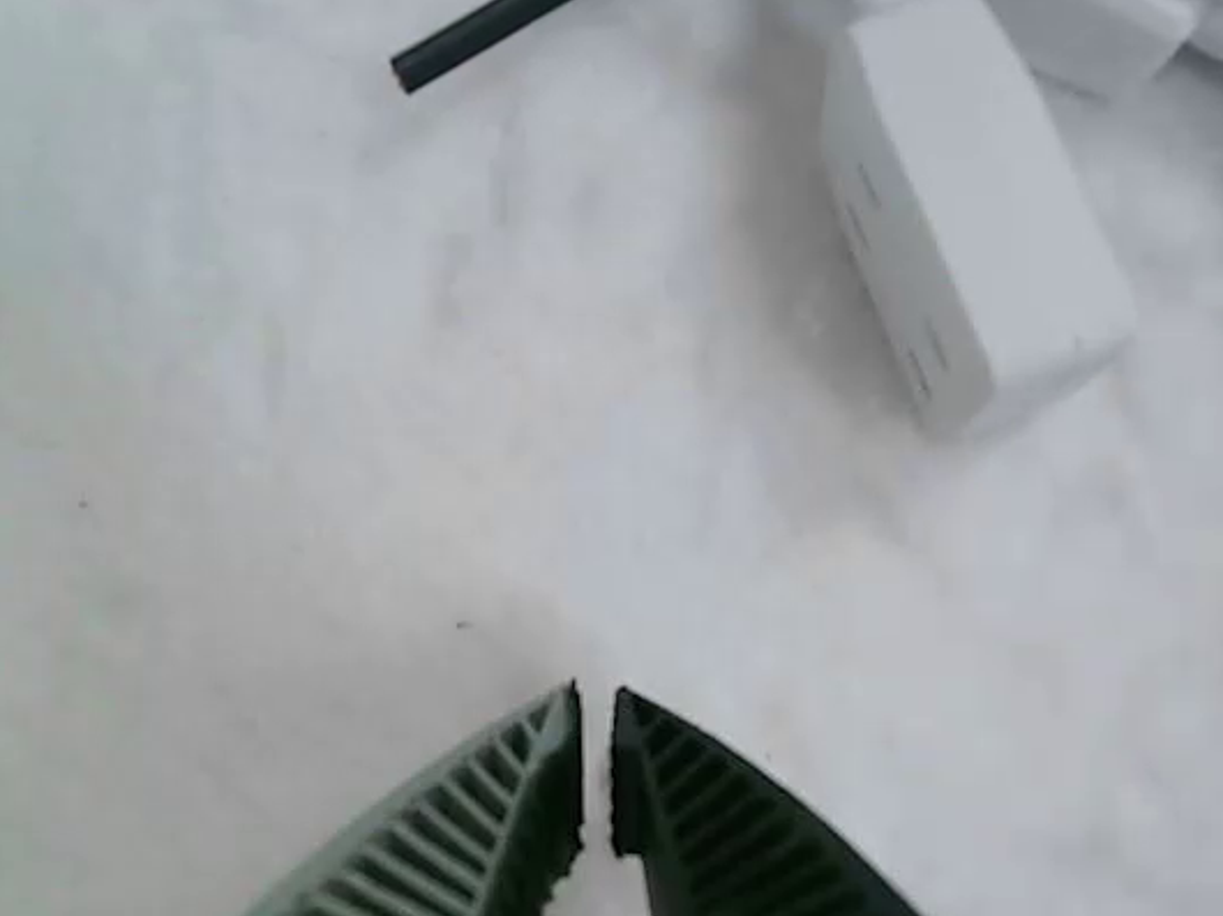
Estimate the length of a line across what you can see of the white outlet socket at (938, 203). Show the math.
Real size ≈ 3.1 cm
Edge pixels: (849, 244), (1063, 146)
Size in pixels = √((1063 − 849)² + (244 − 146)²) = 235 px
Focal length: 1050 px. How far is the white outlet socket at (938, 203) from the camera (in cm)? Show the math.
Depth = focal length × real size / size in pixels = 1050 × 3.1 / 235 = 13.9 cm
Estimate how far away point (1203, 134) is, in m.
0.155
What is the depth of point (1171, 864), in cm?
14.8
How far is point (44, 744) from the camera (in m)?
0.155
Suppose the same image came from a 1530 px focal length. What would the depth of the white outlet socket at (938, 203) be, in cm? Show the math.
Depth = focal length × real size / size in pixels = 1530 × 3.1 / 235 = 20.2 cm
